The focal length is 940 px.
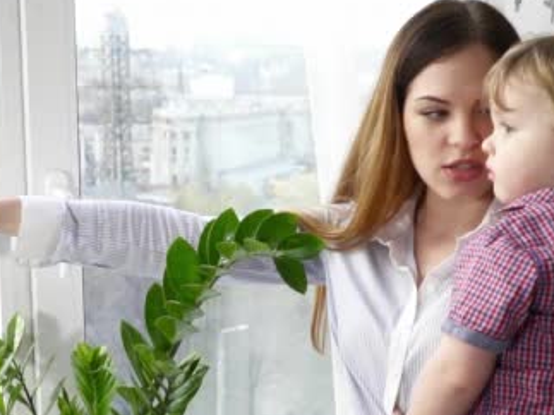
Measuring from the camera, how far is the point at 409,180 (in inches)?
55.9

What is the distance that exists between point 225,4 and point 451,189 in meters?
0.61

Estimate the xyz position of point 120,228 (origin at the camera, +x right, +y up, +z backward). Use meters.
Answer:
(-0.22, -0.03, -1.31)

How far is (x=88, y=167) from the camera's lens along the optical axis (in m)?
1.55

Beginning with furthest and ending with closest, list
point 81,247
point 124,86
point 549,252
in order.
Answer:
point 124,86 > point 81,247 > point 549,252

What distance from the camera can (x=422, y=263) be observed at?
4.59 ft

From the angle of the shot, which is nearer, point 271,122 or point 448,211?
point 448,211

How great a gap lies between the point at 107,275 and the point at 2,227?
346mm

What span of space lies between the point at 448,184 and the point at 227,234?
0.37 metres

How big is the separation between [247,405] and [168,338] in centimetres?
82

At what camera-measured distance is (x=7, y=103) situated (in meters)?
1.40

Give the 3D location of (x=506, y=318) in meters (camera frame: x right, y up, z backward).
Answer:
(0.27, -0.13, -1.10)

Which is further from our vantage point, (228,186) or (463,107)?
(228,186)

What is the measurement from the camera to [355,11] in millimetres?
1627

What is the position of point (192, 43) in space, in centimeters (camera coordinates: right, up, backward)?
(-15, 29, -167)

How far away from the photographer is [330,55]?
160 cm

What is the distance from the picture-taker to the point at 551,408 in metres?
1.13

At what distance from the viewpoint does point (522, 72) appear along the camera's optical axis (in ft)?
3.89

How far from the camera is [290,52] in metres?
1.84

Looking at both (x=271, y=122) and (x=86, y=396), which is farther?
(x=271, y=122)

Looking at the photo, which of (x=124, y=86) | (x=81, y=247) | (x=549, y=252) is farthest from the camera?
(x=124, y=86)

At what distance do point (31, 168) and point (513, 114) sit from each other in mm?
713

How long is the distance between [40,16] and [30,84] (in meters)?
0.10
